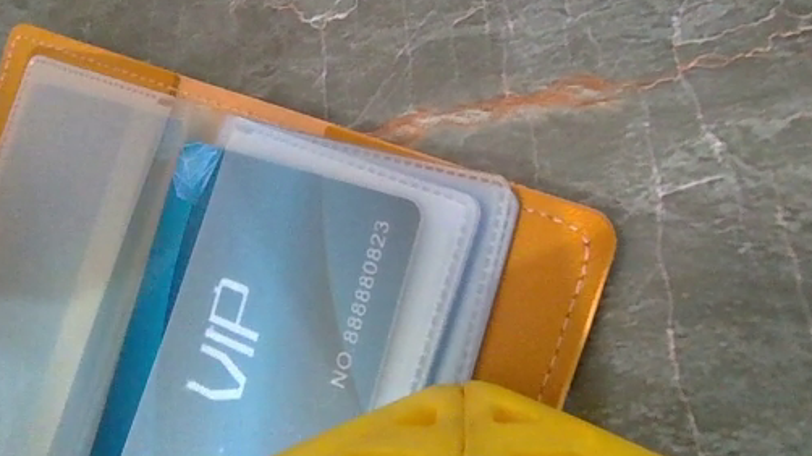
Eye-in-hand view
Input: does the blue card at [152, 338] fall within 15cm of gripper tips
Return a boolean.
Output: true
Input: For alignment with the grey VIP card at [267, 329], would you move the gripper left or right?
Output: left
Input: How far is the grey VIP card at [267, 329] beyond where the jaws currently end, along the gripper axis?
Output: Estimated 1.6cm.
